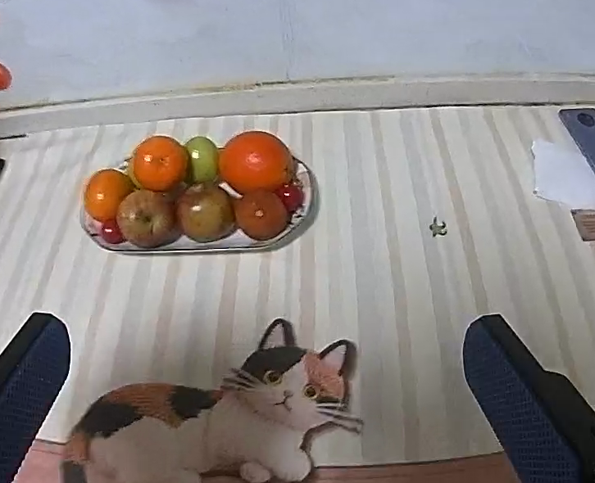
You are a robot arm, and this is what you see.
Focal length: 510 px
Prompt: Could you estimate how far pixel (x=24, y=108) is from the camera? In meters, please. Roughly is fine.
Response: ~0.69 m

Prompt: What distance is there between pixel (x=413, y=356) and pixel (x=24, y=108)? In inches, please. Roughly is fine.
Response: ~26 in

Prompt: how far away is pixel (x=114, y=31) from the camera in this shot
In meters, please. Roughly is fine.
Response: ~0.60 m

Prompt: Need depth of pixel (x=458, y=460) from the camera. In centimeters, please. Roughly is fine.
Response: ~41 cm

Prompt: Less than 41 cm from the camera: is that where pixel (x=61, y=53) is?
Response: no

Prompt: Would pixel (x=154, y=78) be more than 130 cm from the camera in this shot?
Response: no

